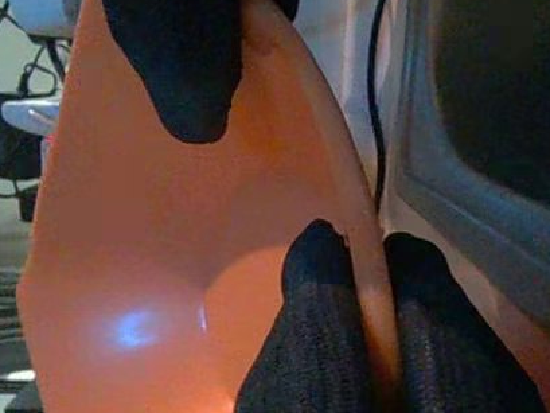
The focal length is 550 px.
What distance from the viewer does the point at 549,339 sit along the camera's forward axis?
133 millimetres

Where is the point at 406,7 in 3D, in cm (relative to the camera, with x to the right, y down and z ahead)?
(8.9, -13.3, 36.4)

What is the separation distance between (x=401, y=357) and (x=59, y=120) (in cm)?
17.7

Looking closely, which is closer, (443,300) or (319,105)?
(443,300)

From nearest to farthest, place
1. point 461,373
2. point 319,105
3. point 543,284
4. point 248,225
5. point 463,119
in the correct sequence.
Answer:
point 461,373 < point 319,105 < point 543,284 < point 248,225 < point 463,119

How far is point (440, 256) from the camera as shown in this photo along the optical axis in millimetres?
80

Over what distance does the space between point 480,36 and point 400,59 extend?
0.263ft

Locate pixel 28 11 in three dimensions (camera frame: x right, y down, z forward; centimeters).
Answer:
(-16.1, -12.8, 37.8)

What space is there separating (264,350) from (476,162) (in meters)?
0.22

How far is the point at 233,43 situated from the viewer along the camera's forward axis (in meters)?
0.12

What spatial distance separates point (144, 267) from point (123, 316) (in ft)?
0.08

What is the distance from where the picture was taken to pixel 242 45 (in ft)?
0.42

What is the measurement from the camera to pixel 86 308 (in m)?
0.24

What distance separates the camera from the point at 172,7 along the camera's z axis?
0.362 feet

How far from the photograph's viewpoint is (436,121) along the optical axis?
31.2 centimetres

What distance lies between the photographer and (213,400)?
22.0 centimetres

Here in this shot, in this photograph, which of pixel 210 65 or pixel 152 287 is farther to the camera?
pixel 152 287

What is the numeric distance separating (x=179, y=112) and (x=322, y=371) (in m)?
0.08

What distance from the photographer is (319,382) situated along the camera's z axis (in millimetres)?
61

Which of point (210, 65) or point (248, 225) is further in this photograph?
point (248, 225)

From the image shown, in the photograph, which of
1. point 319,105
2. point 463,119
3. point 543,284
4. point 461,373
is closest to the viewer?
point 461,373

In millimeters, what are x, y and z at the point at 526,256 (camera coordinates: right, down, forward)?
(74, 15, 154)
